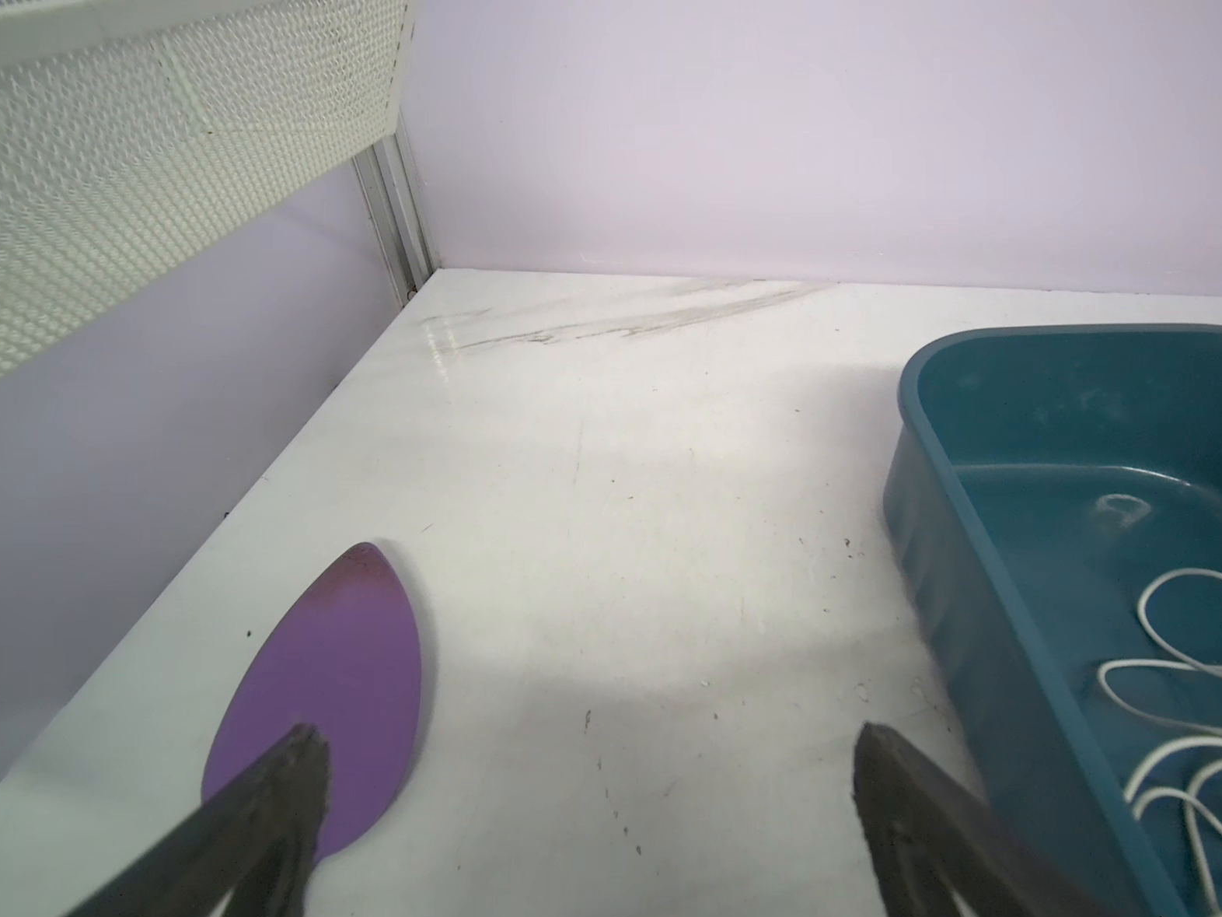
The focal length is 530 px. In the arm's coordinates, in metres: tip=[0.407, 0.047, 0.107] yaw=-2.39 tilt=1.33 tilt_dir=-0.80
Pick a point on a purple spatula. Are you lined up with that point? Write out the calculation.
Purple spatula: pixel (338, 669)
Going straight down, the gripper lands at: (620, 893)
Error right in the picture ≈ -0.100 m
Error up in the picture ≈ 0.063 m
Picture right, in the arm's axes = (cos(yaw), sin(yaw)) = (cos(-2.39), sin(-2.39)) = (-0.731, -0.683)
Picture up, in the arm's axes = (-sin(yaw), cos(yaw)) = (0.683, -0.731)
Move = error right * picture right + error up * picture up = -0.100 * (-0.731, -0.683) + 0.063 * (0.683, -0.731) = (0.116, 0.022) m
Target = tip + move = (0.407, 0.047) + (0.116, 0.022) = (0.523, 0.069) m
Length of the move = sqrt(0.116^2 + 0.022^2) = 0.118 m
Lined up (within 0.02 m)? 0.118 >= 0.02, so no
